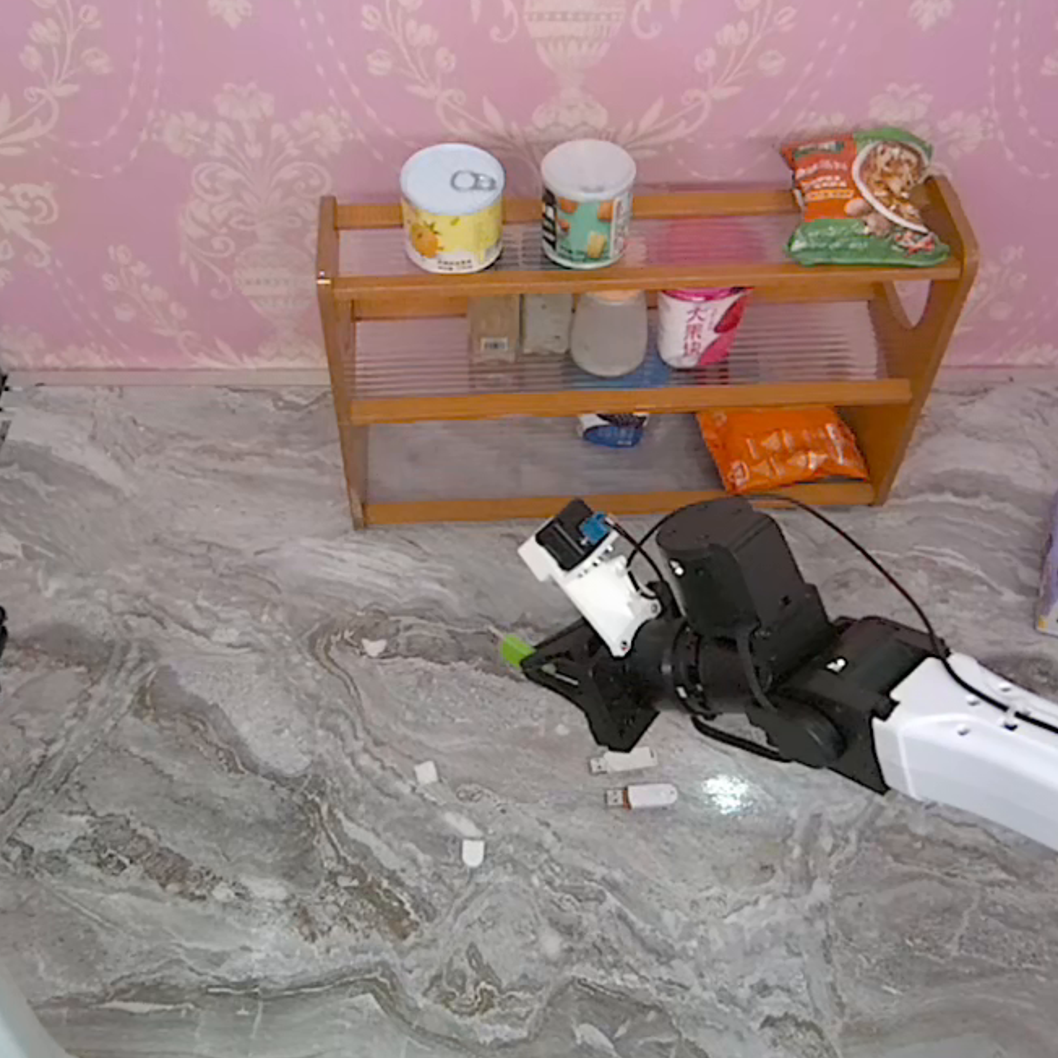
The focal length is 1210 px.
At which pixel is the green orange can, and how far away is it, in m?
(586, 182), 0.862 m
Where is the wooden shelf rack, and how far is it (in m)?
(716, 364), 0.995 m
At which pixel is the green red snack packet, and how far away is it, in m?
(864, 198), 0.888 m
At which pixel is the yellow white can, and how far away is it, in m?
(453, 193), 0.866 m
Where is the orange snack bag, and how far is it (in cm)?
(787, 443), 111.4 cm
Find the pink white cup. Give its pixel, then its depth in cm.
(700, 328), 98.4 cm
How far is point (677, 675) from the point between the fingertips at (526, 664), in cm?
14.5
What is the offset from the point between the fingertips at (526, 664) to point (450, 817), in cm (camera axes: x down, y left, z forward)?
13.4, 5.6, 10.9
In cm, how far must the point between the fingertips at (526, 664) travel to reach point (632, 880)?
20.5
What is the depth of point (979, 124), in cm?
103.4
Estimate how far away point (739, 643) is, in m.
0.648
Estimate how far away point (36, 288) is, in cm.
117.6
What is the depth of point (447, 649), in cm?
102.9
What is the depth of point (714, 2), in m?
0.951
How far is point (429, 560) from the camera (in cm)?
108.5
